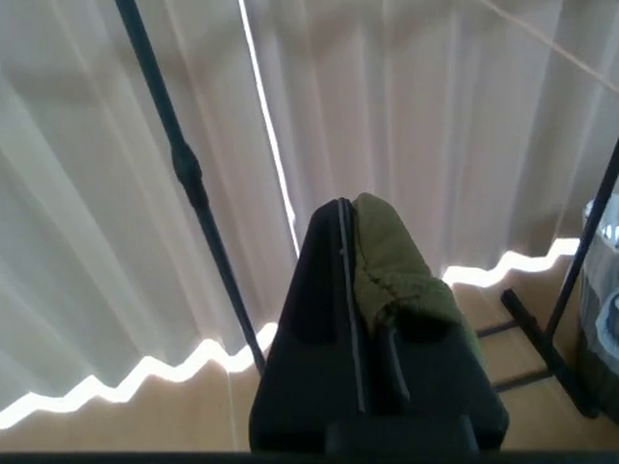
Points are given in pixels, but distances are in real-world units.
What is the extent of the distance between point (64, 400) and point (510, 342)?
51.21 inches

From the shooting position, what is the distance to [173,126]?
1.733ft

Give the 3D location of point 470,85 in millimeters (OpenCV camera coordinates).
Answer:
(334, -306, 874)

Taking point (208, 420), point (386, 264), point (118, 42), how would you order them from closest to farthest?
point (386, 264), point (118, 42), point (208, 420)

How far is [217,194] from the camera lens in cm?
95.3

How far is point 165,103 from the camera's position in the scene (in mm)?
506

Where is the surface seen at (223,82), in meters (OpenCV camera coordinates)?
(-0.156, -0.272, 0.776)

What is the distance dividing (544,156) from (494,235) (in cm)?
26.7

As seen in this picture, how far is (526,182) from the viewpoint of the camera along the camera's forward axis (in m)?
1.099

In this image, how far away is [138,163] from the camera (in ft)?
2.698

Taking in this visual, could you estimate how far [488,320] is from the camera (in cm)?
123.2

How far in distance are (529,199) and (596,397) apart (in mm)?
519

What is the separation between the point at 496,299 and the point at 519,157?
457 mm

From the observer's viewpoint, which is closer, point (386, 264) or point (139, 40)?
point (386, 264)

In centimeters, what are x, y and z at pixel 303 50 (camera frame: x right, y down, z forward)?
(-1.0, -33.4, 77.8)

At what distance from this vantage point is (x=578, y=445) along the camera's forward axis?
3.200 ft

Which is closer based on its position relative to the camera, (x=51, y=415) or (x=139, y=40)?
(x=139, y=40)

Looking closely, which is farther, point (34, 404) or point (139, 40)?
point (34, 404)

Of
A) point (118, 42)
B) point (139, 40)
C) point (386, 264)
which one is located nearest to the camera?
point (386, 264)

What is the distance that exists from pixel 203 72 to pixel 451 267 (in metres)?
0.893

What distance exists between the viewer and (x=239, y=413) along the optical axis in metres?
1.171

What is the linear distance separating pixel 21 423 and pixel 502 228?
4.900ft

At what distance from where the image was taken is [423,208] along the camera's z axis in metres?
1.068
